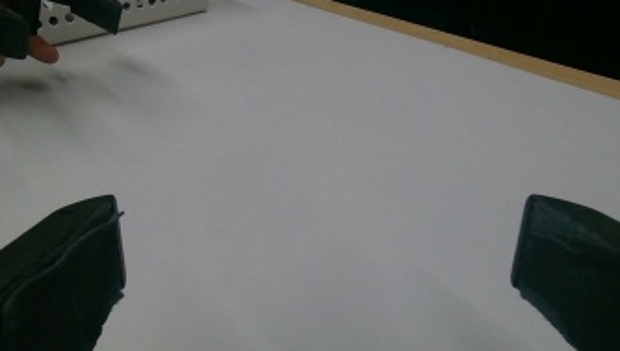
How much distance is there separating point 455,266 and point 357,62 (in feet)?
0.77

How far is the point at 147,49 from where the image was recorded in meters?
0.38

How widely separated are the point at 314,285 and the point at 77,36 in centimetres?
37.5

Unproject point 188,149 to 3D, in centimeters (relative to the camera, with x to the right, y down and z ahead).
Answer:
(-7.3, -1.6, 23.9)

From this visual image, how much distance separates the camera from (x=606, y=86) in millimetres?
383

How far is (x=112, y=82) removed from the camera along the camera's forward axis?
1.036 feet

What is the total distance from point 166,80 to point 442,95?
0.22 m

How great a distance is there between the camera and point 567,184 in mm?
224

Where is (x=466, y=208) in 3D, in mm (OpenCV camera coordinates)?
(77, 17, 204)

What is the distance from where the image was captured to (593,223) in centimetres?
7.6

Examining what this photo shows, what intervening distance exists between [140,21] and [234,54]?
14.0 cm

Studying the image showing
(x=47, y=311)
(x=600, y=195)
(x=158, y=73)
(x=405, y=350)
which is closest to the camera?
(x=47, y=311)

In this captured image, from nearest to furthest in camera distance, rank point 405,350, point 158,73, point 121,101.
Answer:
point 405,350 < point 121,101 < point 158,73

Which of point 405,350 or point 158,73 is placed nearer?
point 405,350

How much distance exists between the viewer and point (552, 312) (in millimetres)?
82

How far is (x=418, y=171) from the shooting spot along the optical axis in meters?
0.23

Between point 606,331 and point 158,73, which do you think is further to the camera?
point 158,73

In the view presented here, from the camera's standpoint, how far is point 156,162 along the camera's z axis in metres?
0.23

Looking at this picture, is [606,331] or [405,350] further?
[405,350]

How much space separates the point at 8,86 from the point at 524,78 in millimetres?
418

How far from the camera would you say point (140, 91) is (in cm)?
30.3

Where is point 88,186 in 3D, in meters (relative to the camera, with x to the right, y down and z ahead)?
(-0.119, 0.006, 0.207)
